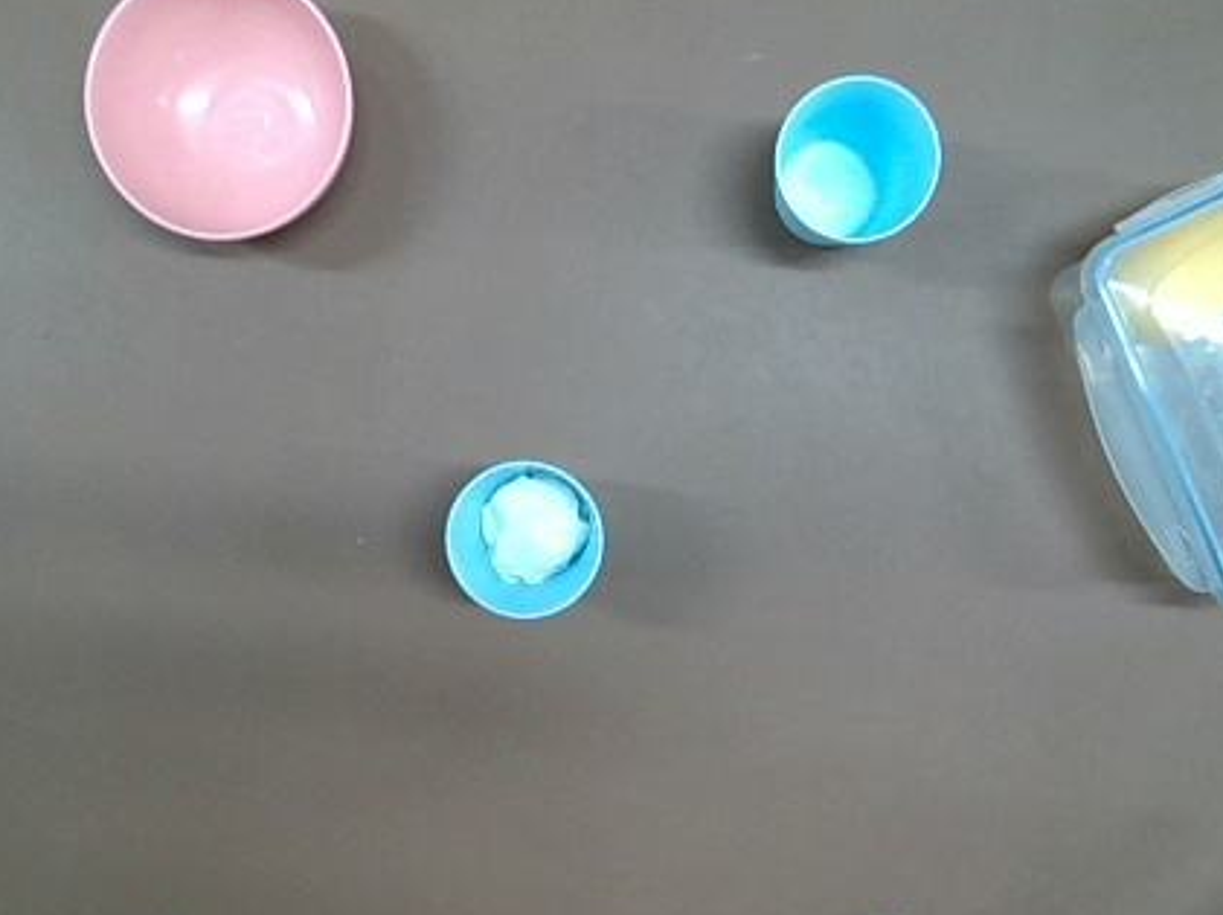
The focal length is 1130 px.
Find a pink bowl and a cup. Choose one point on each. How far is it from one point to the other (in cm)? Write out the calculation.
Pink bowl: pixel (219, 74), depth ≈ 58.9 cm
Cup: pixel (858, 146), depth ≈ 58.2 cm
Gap in the image plane ≈ 33.7 cm
Depth gap = 58.9 − 58.2 = 0.7 cm
Distance = √(gap in the image plane² + depth gap²) = √(33.7² + 0.7²) = 33.7 cm
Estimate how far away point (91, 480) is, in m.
0.632
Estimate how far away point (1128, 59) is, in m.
0.587
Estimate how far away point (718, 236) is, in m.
0.606
